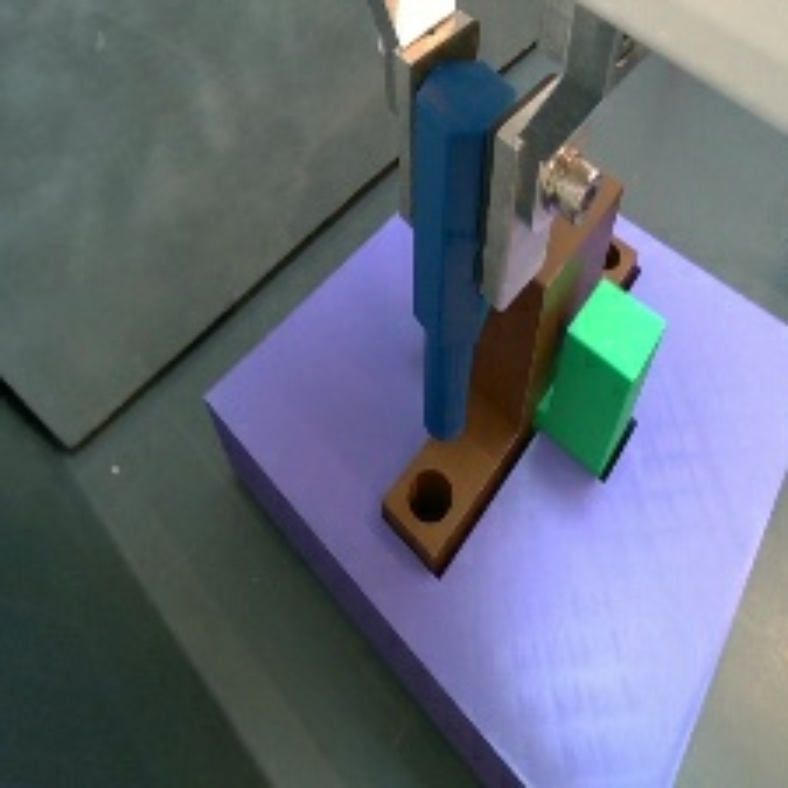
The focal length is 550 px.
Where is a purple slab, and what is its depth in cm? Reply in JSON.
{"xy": [576, 635], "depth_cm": 21.5}
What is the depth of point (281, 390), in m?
0.27
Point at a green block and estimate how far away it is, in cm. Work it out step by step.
Pixel: (604, 358)
Opposite edges: (560, 361), (638, 392)
Apparent span = √((638 − 560)² + (392 − 361)²) = 84 px
Real span ≈ 3.2 cm
Distance from the camera = focal length × real span / apparent span = 550 × 3.2 / 84 = 21.0 cm
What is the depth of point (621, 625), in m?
0.22
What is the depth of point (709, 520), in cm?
24.0
